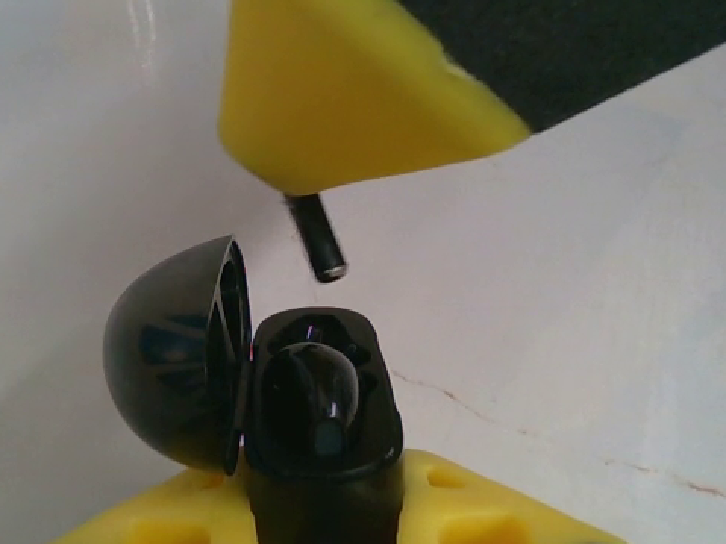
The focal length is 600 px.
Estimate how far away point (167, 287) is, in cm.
8.3
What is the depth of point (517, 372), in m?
0.186
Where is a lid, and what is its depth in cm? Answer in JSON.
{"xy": [179, 331], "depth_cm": 7.5}
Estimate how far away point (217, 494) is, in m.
0.074
